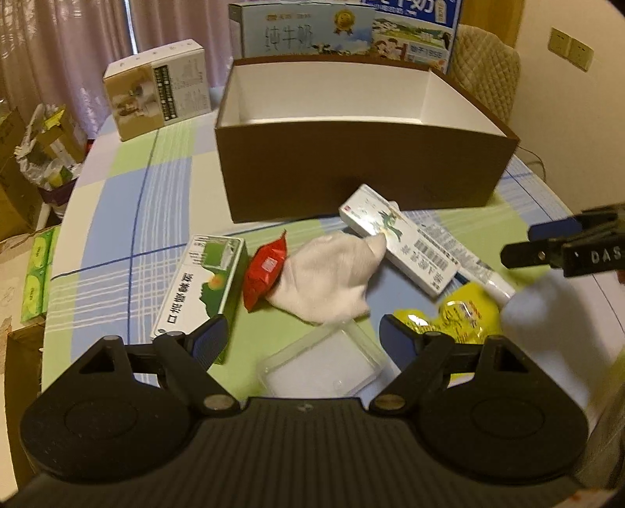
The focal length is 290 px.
Does the red packet near (x=265, y=271) sit beyond the 10 cm mark from the camera?
=> yes
Does the checked tablecloth near (x=116, y=218) sit beyond the 14 cm mark from the camera?
=> yes
Does the spot at (x=377, y=317) sit beyond the 10 cm mark from the camera?
=> yes
Does the green-white carton near (x=199, y=287) sit beyond the 14 cm mark from the camera?
=> yes
Does the white cloth near (x=328, y=275) sit beyond the 10 cm mark from the camera?
=> yes
Does the white product box near (x=156, y=88) sit beyond the 20 cm mark from the camera?
=> yes
Which one is less deep in the scene, the spot at (x=266, y=200) or the spot at (x=66, y=158)?
=> the spot at (x=266, y=200)
Does the gap between the lens and the spot at (x=236, y=22) exceed 20 cm?
=> yes
